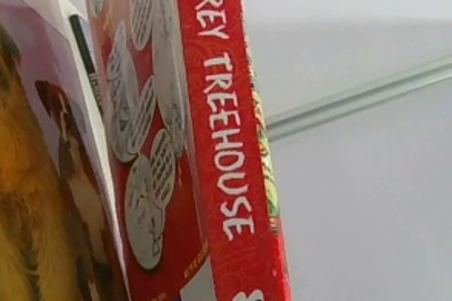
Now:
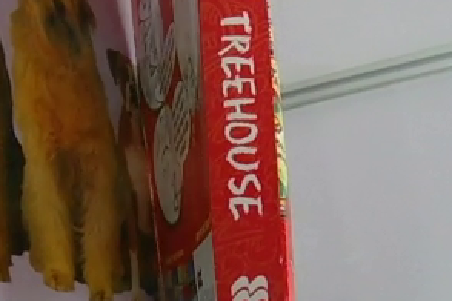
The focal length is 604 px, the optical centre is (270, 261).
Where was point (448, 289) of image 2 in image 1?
out of view
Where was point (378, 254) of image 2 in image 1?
[337, 285]
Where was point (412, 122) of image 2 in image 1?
[354, 155]
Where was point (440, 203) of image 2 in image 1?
[390, 229]
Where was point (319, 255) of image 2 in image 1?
hidden
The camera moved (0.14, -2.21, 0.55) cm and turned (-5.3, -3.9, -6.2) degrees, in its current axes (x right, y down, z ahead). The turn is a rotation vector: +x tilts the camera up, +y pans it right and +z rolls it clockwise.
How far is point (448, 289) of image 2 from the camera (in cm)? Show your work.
Same point in image 1: out of view, so can't triangulate
Depth by eye ≈ 84.0 cm
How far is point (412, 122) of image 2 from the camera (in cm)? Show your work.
Same point in image 1: (354, 155)
Lens distortion: small
Corrected for the turn = (354, 155) rotated by (5.3, 3.9, 6.2) degrees = (413, 107)
Shift in y = 107 - 122 = -15 px
Pixels from centre = 107 - 261 = -154 px
Depth = (focal length · move down - pixels from centre · move ahead) / shift = (604 · (-2.21) - (-154) · 0.55) / (-15) = (-1334.84 - (-84.7)) / (-15) = -1250.14 / (-15) = 83.3 cm
